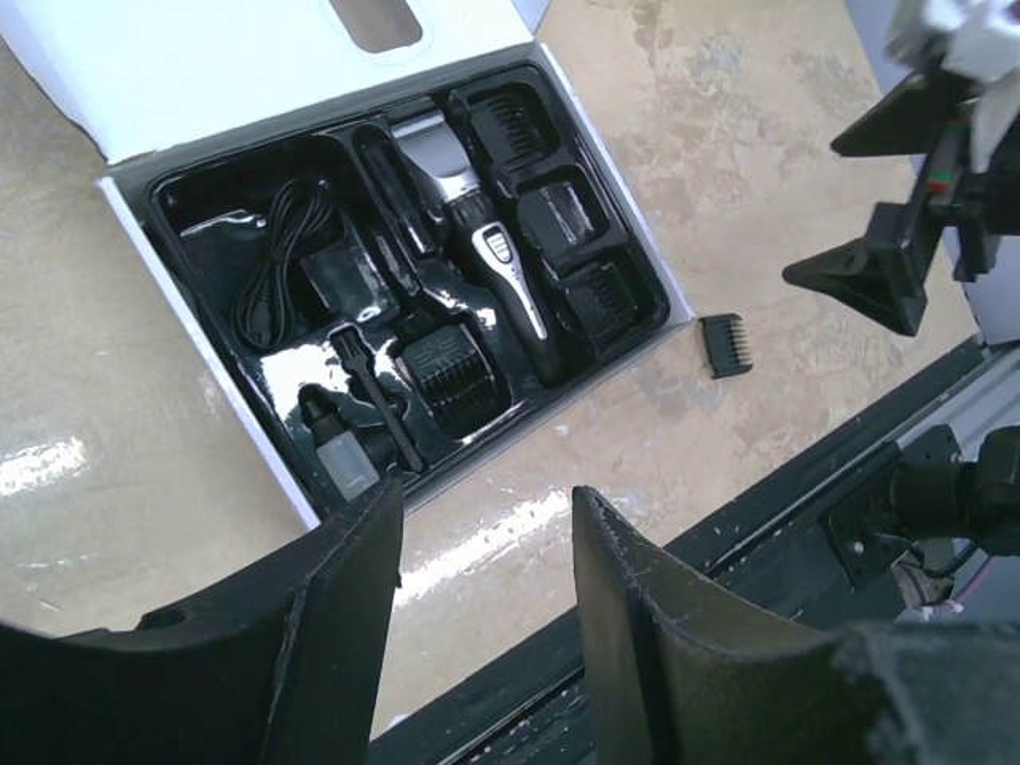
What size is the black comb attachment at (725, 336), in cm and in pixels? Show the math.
Physical span ≈ 4.9 cm
Endpoints: (721, 314), (733, 375)
Span in pixels = √((733 − 721)² + (375 − 314)²) = 62 px
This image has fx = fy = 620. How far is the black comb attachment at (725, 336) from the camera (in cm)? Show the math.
Distance from the camera = focal length × physical span / span in pixels = 620 × 4.9 / 62 = 49.0 cm
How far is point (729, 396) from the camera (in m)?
0.49
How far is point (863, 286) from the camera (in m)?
0.33
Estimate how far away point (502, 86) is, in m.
0.39
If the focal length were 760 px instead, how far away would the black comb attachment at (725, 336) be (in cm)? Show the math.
Distance from the camera = focal length × physical span / span in pixels = 760 × 4.9 / 62 = 60.1 cm
